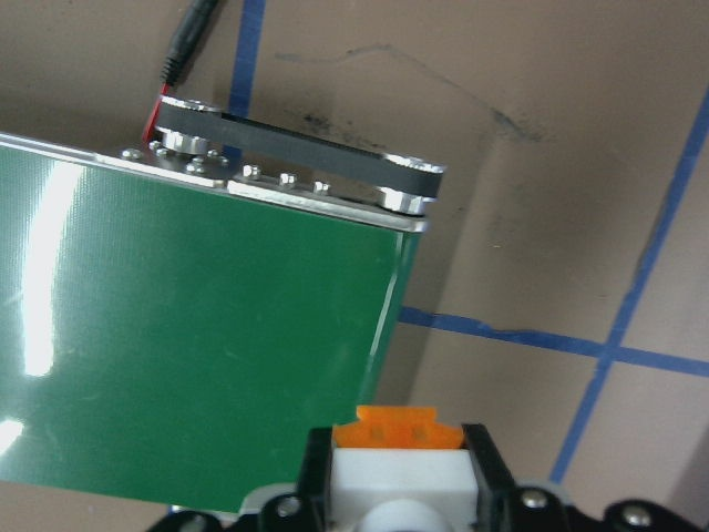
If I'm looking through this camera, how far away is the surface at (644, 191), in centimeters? Approximately 28.0 centimeters.
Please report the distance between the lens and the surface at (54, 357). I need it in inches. 8.4 inches from the camera.
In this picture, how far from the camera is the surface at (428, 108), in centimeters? Its depth is about 25.8 centimeters.
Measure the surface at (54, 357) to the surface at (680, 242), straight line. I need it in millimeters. About 324 millimeters apart.
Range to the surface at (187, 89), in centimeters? About 24.8 centimeters from the camera.
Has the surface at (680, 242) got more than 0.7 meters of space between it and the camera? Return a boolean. False
